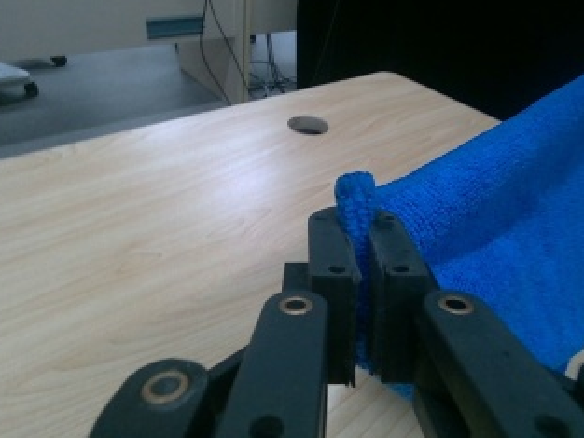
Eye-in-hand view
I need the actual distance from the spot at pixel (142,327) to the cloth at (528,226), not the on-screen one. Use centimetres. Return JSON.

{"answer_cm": 22.1}

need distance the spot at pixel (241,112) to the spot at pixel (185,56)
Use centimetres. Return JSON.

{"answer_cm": 172.7}

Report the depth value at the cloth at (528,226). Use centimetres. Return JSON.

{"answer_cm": 17.2}

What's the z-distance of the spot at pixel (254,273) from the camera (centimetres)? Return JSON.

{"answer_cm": 29.6}

